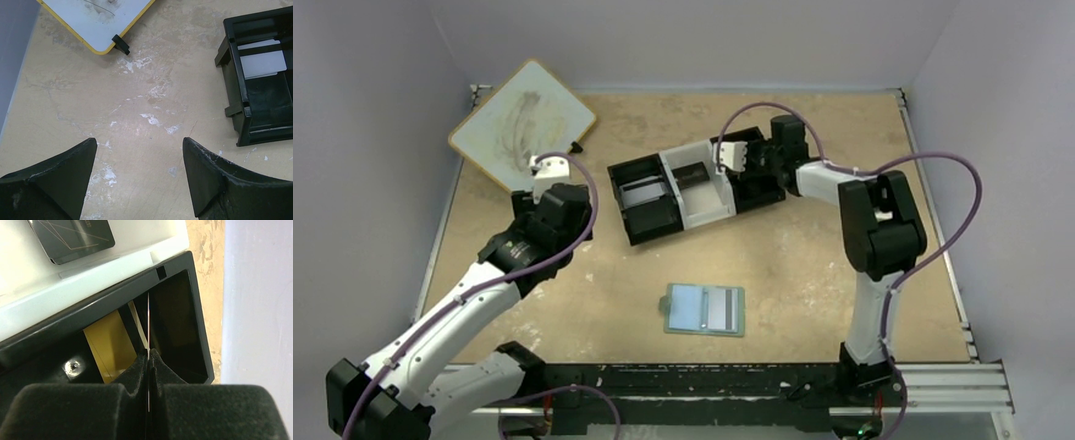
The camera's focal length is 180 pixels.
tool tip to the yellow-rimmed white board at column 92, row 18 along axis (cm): 23.3
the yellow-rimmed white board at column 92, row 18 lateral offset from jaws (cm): 8.5 to the left
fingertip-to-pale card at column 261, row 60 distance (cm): 27.2
